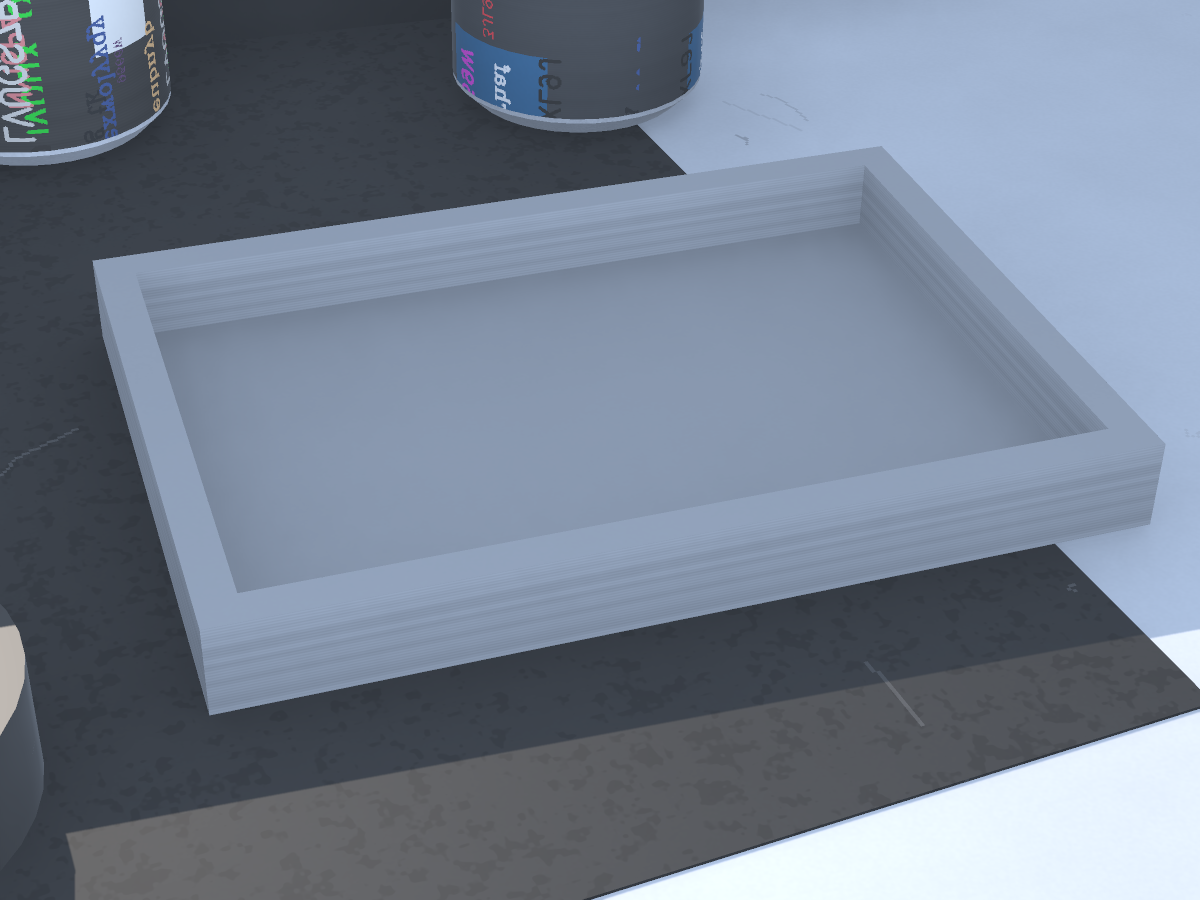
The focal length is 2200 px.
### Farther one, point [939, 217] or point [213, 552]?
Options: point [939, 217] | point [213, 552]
point [939, 217]

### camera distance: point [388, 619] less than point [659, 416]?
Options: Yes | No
Yes

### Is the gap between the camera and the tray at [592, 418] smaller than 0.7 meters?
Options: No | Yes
Yes

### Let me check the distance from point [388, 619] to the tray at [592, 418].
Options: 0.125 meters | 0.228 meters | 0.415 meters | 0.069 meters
0.069 meters

